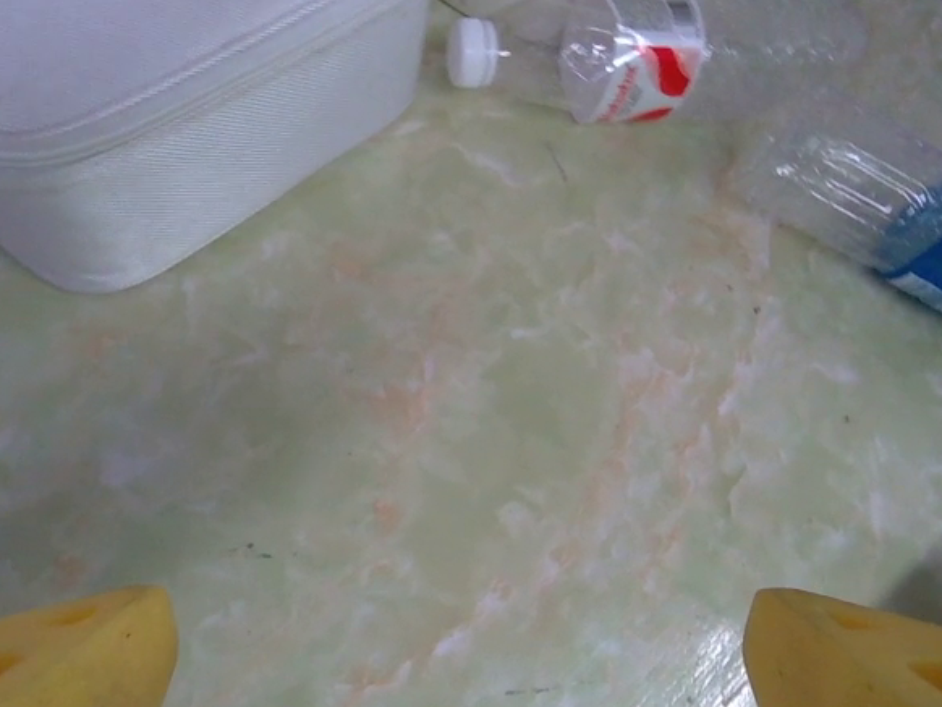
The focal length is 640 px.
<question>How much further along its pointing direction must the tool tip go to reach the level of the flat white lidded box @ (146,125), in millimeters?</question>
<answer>159 mm</answer>
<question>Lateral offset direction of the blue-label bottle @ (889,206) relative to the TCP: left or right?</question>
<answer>right</answer>
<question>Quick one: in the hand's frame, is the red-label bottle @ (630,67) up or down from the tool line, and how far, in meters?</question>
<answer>up: 0.056 m</answer>
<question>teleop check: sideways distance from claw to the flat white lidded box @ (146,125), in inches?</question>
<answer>left: 4.3 in</answer>
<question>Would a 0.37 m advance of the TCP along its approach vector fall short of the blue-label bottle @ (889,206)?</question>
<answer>no</answer>
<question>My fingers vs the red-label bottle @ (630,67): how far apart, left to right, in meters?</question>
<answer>right: 0.082 m</answer>
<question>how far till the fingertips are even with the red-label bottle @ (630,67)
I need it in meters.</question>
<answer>0.282 m</answer>
